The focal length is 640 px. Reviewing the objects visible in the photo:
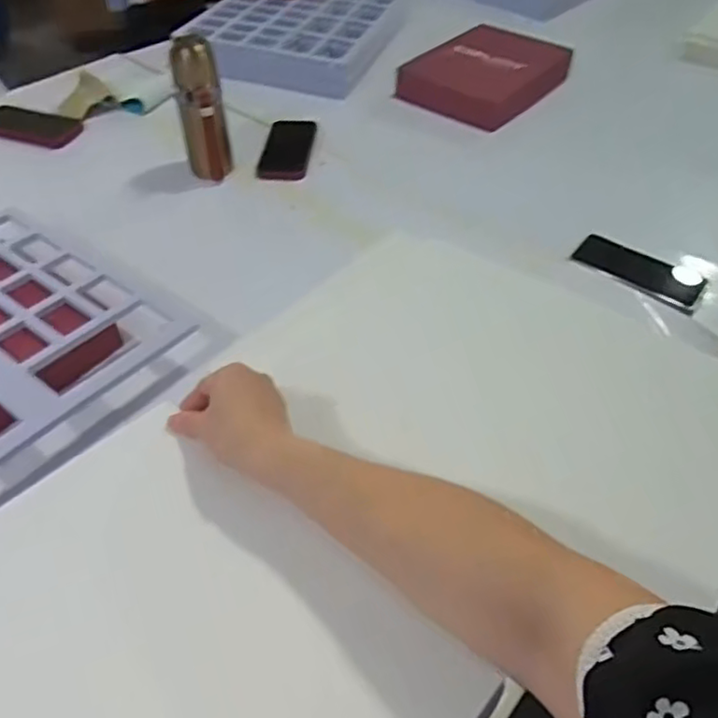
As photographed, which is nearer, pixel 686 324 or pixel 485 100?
pixel 686 324

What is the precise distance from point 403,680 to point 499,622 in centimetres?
8.8

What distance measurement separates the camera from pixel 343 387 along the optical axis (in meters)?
0.763

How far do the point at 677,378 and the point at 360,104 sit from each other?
729 millimetres

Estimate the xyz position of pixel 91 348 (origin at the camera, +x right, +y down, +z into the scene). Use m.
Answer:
(-0.297, -0.012, 0.714)

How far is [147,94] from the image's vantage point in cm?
115.1

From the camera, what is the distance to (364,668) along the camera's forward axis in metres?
0.397

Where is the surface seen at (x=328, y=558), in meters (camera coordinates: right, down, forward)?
(-0.020, 0.129, 0.418)

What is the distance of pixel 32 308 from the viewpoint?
688 millimetres

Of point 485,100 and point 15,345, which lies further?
point 485,100

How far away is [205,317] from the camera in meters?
0.754

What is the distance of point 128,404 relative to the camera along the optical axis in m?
0.685

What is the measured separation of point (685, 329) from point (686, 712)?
57.6cm

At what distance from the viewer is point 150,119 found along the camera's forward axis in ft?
3.630

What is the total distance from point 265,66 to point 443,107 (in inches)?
13.73

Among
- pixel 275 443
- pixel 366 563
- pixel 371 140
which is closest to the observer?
pixel 366 563

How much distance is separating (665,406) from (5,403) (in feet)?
2.293

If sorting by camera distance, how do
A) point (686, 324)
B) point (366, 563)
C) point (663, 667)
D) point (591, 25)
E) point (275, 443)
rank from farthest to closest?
point (591, 25)
point (686, 324)
point (275, 443)
point (366, 563)
point (663, 667)

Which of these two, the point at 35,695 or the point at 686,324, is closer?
the point at 35,695

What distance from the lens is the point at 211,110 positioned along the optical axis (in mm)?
902

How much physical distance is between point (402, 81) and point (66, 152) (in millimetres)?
590

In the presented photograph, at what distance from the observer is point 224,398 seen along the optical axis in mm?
483

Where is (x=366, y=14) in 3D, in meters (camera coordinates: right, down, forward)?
(0.015, -0.733, 1.371)
